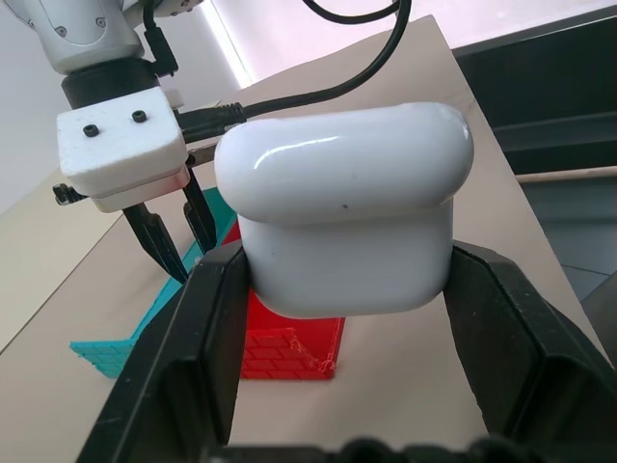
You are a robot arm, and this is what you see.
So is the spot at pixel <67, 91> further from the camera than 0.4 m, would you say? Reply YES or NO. NO
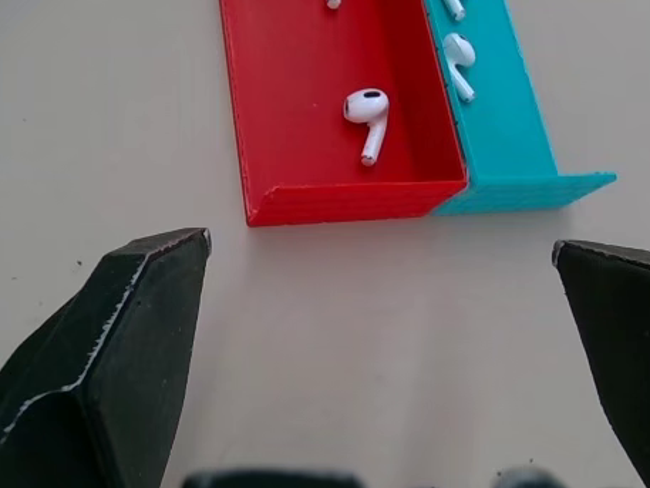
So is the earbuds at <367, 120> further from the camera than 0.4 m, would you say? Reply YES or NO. NO
